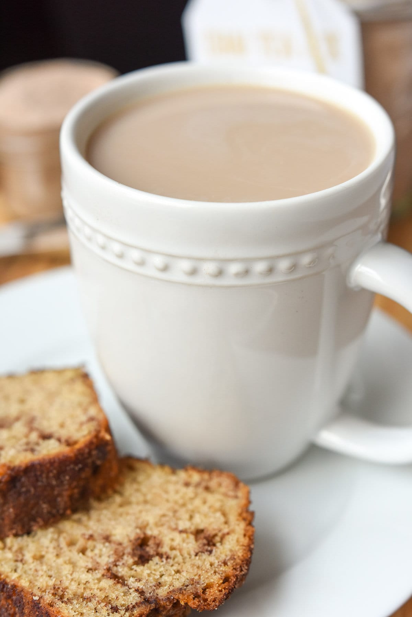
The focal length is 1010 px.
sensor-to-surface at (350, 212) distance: 248 mm.
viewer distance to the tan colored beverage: 275 mm.
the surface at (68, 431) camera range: 289 mm.
